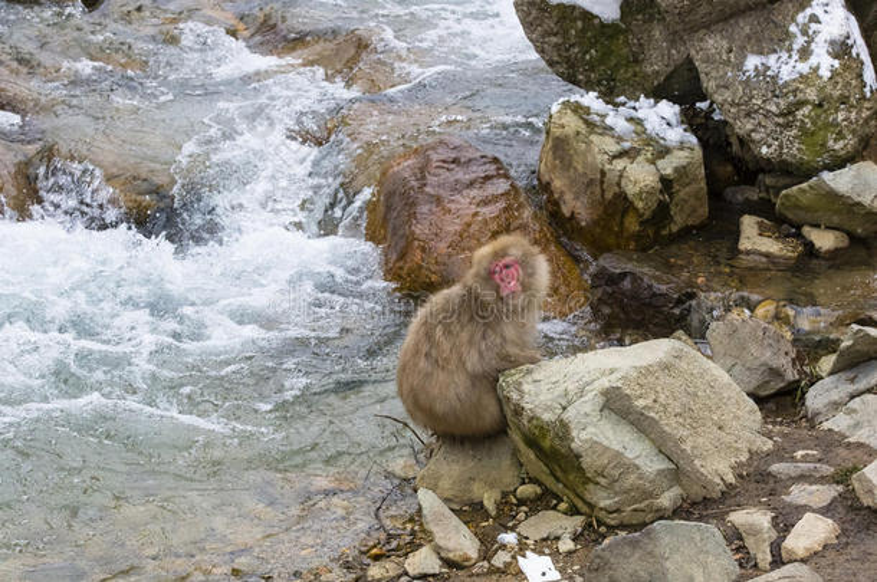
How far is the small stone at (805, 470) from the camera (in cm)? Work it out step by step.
Edges: (767, 470), (835, 470)
True span ≈ 24.8 cm
Span in the image = 835 − 767 = 68 px
Focal length ≈ 960 px
Distance from the camera = focal length × true span ÷ span in the image = 960 × 24.8 ÷ 68 = 350.1 cm
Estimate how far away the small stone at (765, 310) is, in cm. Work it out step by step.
Edges: (771, 299), (762, 321)
True span ≈ 14.2 cm
Span in the image = √((771 − 762)² + (321 − 299)²) = 24 px
Distance from the camera = focal length × true span ÷ span in the image = 960 × 14.2 ÷ 24 = 568.0 cm
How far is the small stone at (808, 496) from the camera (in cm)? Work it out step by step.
Edges: (782, 495), (836, 497)
True span ≈ 18.8 cm
Span in the image = √((836 − 782)² + (497 − 495)²) = 54 px
Distance from the camera = focal length × true span ÷ span in the image = 960 × 18.8 ÷ 54 = 334.2 cm
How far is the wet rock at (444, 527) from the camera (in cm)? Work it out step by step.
Edges: (416, 491), (476, 563)
True span ≈ 36.1 cm
Span in the image = √((476 − 416)² + (563 − 491)²) = 94 px
Distance from the camera = focal length × true span ÷ span in the image = 960 × 36.1 ÷ 94 = 368.7 cm
